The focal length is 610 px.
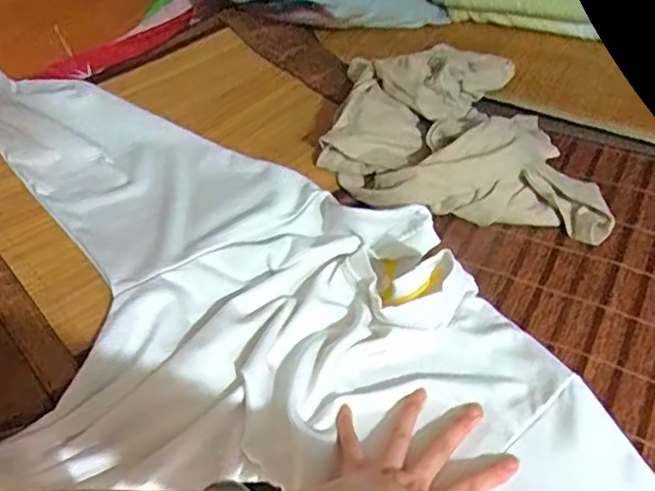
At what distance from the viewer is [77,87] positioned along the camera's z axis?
2.403 feet

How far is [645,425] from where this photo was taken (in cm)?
50.8

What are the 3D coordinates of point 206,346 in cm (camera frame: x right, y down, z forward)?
(-10.8, 9.0, 54.3)

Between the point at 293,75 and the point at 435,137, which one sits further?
the point at 293,75

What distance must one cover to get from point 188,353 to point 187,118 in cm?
36.4

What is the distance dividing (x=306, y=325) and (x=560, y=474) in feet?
0.826

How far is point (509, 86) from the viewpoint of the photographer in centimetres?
79.1

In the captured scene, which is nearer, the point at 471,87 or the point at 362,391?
the point at 362,391

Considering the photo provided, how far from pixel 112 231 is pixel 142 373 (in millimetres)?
168

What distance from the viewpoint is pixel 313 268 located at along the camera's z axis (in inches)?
24.28

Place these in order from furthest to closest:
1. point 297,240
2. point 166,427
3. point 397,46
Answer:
point 397,46, point 297,240, point 166,427

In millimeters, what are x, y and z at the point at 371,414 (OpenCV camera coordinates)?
(39, 148, 534)

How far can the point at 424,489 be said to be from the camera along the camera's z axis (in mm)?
465

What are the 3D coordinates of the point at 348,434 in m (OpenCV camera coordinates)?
(0.018, 0.159, 0.512)

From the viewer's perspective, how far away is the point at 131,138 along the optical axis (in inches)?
27.98

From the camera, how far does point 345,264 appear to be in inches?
24.32

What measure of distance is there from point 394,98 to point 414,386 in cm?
32.6

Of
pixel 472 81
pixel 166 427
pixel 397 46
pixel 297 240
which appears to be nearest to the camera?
pixel 166 427

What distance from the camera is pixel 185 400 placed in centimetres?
52.2

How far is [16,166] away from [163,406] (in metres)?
0.342

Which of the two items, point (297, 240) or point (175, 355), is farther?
point (297, 240)

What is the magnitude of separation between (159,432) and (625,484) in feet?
1.231

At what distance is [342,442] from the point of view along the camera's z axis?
50.0cm
